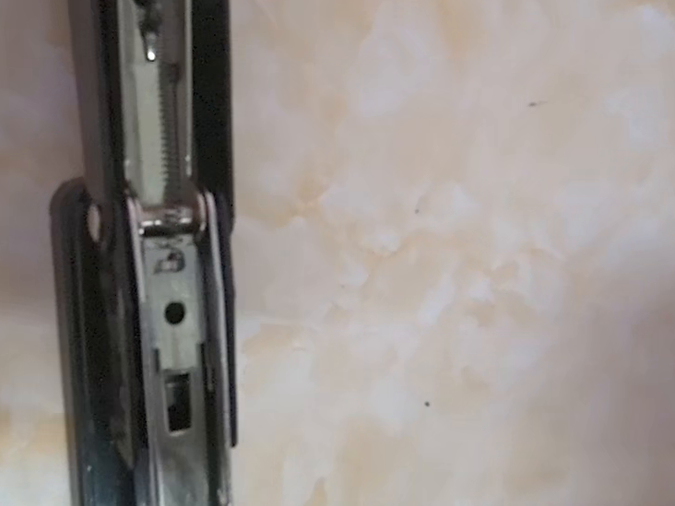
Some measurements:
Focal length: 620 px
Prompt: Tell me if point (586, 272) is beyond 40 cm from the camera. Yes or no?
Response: No.

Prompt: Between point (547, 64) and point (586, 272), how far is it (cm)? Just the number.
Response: 5.7

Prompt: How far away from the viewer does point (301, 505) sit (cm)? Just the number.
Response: 15.8

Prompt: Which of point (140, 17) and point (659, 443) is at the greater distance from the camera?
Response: point (659, 443)

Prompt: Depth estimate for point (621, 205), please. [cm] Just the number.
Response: 20.4

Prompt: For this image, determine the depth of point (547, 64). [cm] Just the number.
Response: 18.2

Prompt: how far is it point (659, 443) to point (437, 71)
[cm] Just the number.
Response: 14.8

